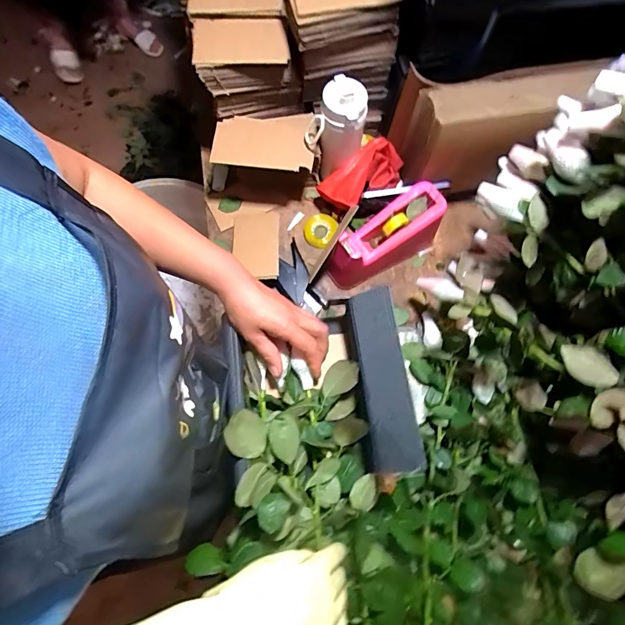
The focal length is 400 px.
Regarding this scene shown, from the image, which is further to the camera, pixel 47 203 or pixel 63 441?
pixel 47 203

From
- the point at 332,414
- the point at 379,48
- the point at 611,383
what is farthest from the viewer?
the point at 379,48

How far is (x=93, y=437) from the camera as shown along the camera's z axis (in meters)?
0.24

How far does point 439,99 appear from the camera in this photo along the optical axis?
60.3 centimetres

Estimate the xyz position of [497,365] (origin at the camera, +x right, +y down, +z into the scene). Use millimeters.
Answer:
(282, 81, 617)

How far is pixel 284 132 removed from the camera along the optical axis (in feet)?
2.24

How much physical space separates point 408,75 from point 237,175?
33.2 centimetres

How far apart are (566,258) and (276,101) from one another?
0.51 metres

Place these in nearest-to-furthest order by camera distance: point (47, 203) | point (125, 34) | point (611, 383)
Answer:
point (47, 203) → point (611, 383) → point (125, 34)

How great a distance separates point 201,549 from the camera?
475 millimetres

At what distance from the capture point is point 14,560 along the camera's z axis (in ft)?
0.63

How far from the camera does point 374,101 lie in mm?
725

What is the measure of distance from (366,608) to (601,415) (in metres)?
0.34

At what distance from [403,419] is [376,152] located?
44.4 centimetres

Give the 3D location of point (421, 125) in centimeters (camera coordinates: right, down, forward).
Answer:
(16.4, -28.1, 60.8)

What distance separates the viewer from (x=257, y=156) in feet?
2.20

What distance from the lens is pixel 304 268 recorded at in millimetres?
711

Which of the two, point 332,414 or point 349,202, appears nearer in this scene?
point 332,414

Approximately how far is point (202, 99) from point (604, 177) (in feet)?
6.97

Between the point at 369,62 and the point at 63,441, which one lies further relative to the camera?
the point at 369,62

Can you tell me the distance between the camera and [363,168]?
2.247ft

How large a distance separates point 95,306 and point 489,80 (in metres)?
0.61

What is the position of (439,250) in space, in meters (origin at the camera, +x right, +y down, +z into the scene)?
(0.227, -0.110, 0.726)
